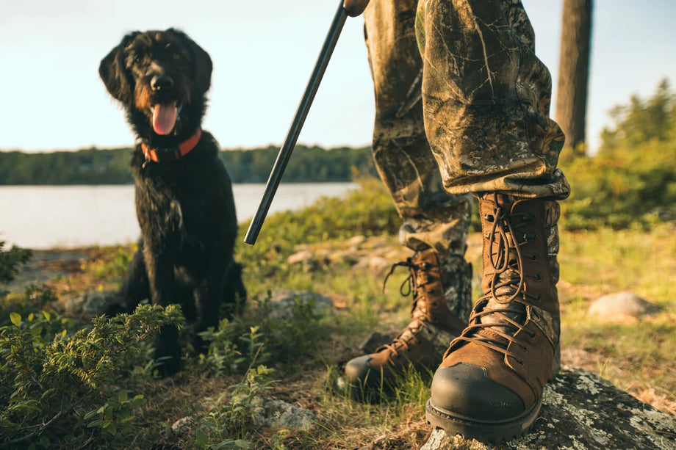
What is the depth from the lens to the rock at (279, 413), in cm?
149.3
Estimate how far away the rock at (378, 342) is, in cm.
211.9
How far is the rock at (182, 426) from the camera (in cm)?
142.8
